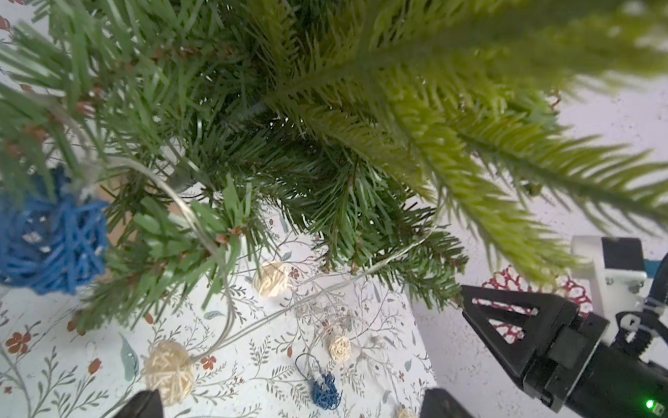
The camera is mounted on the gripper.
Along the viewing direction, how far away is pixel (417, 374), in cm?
Approximately 53.0 cm.

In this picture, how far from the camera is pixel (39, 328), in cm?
Approximately 20.0 cm.

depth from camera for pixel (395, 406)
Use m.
Approximately 0.454 m.

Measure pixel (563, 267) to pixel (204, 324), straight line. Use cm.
Approximately 27.9 cm.

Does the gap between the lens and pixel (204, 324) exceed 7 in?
Yes.

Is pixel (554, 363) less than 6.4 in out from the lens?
No.

